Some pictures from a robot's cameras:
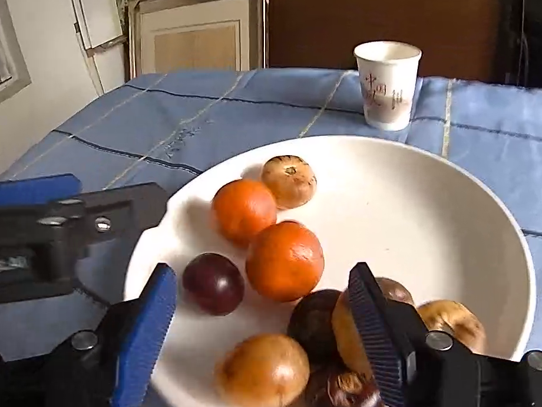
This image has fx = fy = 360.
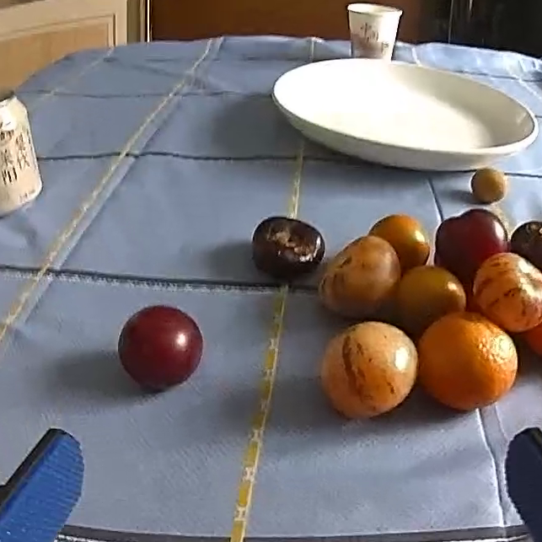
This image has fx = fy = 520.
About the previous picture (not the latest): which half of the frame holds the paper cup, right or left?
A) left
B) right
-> B) right
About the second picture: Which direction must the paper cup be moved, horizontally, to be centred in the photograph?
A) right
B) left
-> B) left
